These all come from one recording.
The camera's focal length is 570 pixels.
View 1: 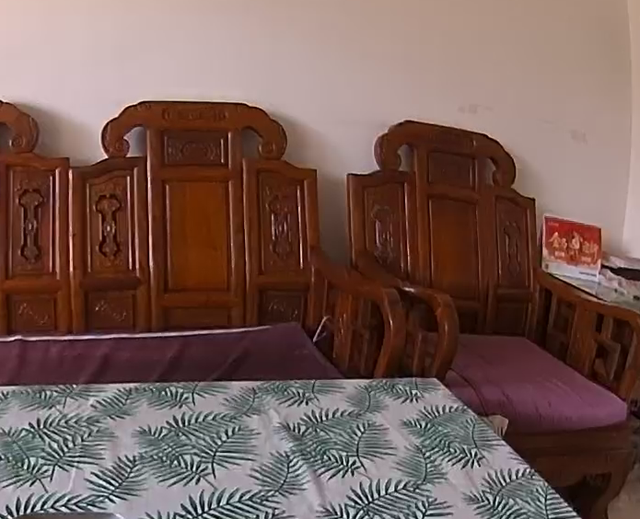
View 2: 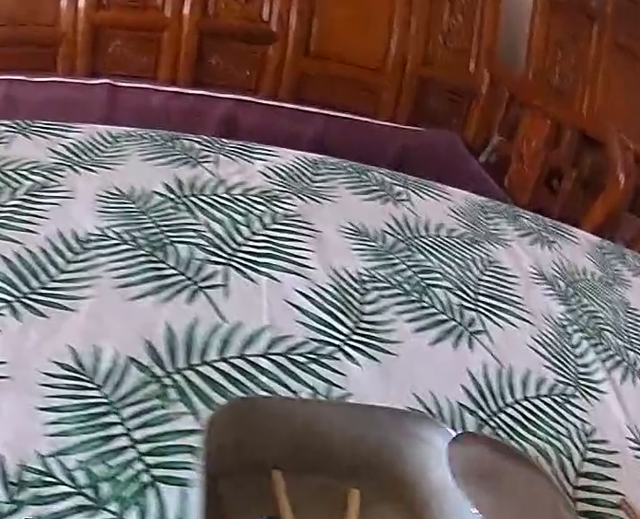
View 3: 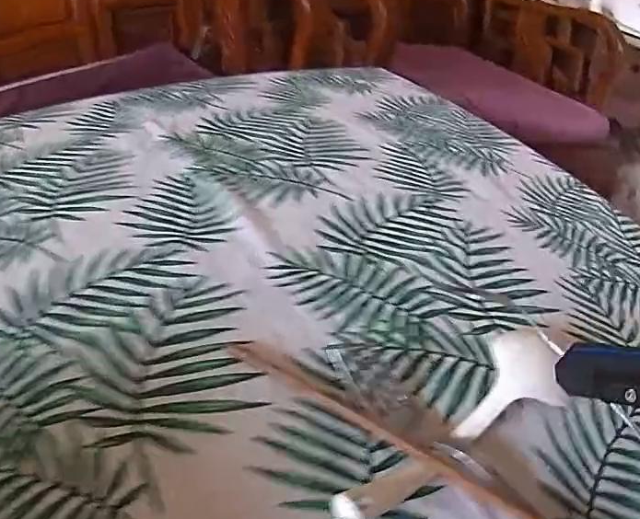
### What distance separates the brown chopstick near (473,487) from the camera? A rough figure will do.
~0.2 m.

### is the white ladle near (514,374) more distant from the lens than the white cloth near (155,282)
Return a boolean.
False

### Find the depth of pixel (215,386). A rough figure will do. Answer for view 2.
~0.3 m.

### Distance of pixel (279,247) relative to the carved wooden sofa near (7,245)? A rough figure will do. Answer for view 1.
~0.8 m.

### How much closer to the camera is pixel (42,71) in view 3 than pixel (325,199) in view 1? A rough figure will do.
0.7 m.

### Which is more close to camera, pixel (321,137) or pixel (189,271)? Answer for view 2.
Pixel (189,271).

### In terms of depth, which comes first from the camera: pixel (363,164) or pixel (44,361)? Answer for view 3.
Pixel (44,361).

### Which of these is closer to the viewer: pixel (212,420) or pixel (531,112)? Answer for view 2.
Pixel (212,420).

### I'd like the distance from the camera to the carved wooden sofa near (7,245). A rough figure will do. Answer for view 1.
~1.4 m.

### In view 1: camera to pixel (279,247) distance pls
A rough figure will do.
~1.6 m.

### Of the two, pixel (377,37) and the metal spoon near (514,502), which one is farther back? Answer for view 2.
Pixel (377,37).

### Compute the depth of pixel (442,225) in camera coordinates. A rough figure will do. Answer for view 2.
~0.6 m.

